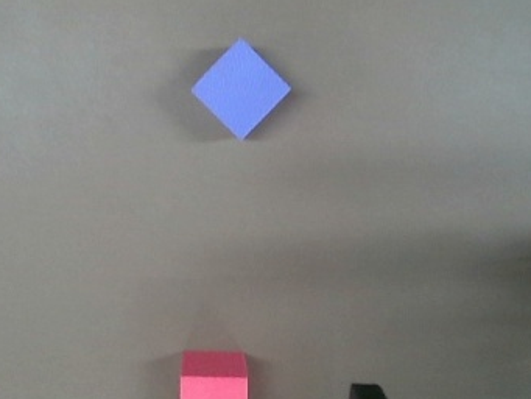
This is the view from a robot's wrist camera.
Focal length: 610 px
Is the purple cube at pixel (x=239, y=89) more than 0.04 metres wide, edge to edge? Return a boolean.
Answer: True
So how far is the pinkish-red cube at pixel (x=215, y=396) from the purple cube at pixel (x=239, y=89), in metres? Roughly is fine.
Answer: 0.27 metres.
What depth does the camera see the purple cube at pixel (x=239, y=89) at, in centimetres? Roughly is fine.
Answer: 50 centimetres.
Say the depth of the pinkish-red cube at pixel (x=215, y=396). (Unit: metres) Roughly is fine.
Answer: 0.54 metres.
